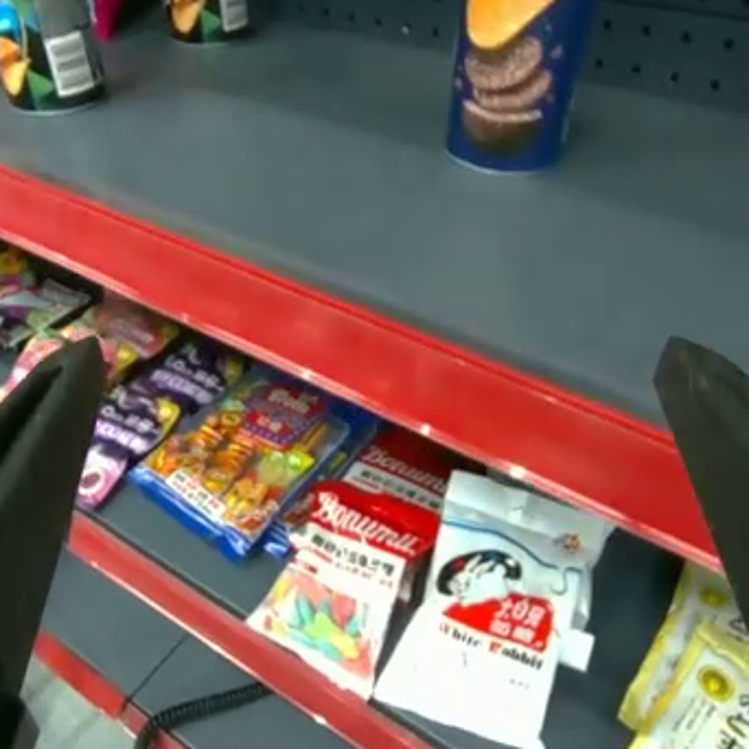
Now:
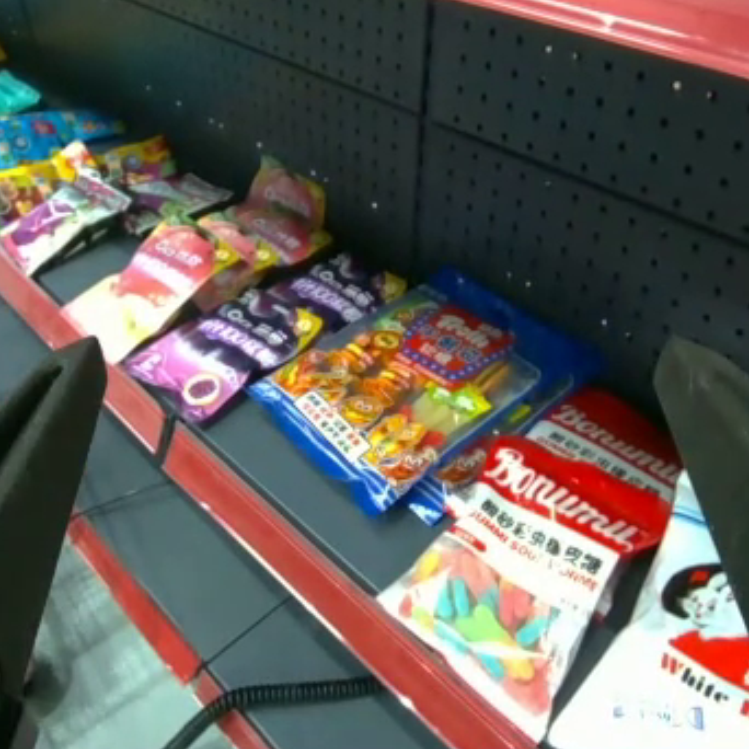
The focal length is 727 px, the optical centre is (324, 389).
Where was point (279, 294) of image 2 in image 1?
[141, 387]
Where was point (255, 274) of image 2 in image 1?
[119, 373]
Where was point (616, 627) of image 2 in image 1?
[412, 610]
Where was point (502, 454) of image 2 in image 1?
[323, 497]
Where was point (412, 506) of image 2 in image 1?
[266, 546]
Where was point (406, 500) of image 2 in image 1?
[260, 543]
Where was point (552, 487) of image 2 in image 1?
[359, 517]
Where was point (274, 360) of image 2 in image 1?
[145, 446]
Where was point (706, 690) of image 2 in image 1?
[467, 641]
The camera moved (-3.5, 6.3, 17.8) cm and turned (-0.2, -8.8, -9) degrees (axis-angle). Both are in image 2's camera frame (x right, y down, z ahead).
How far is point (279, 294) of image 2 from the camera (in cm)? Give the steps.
Same point in image 1: (141, 387)
Lens distortion: small
Corrected for the turn = (141, 387) rotated by (0.2, 8.8, 9) degrees = (258, 365)
Parallax in y = 365 - 294 = 71 px
Pixels from centre = 365 - 389 = -24 px
Depth = (focal length * move down - pixels from centre * move ahead) / parallax = (727 * 6.3 - (-24) * 17.8) / 71 = (4580.1 - (-427.2)) / 71 = 5007.3 / 71 = 70.5 cm
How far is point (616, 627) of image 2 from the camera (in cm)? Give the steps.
Same point in image 1: (412, 610)
Lens distortion: small
Corrected for the turn = (412, 610) rotated by (0.2, 8.8, 9) degrees = (491, 633)
Parallax in x = 491 - 616 = -125 px
Pixels from centre = 491 - 324 = 167 px
Depth = (focal length * move right - pixels from centre * move ahead) / parallax = (727 * (-3.5) - 167 * 17.8) / (-125) = (-2544.5 - 2972.6) / (-125) = -5517.1 / (-125) = 44.1 cm
